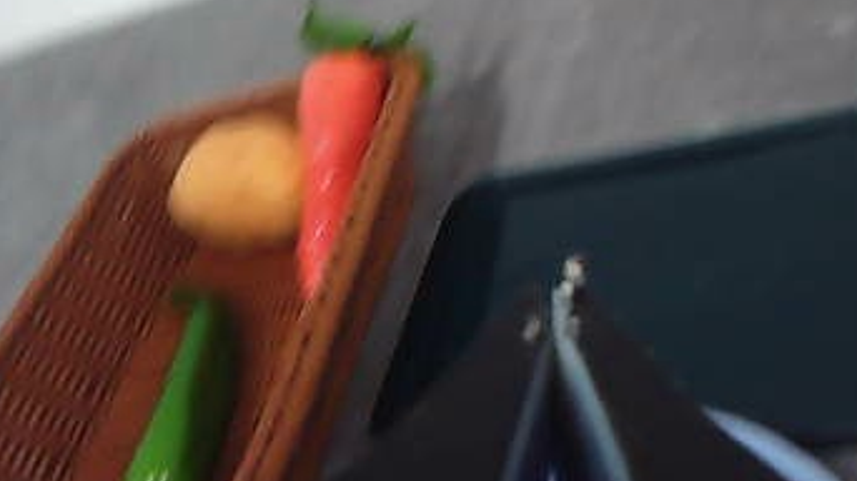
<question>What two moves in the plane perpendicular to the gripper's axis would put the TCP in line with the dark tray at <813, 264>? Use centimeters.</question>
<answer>Go 9.7 cm to the right and 13.7 cm down.</answer>
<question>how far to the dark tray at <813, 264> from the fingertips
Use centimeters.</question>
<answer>About 30.4 cm straight-line.</answer>
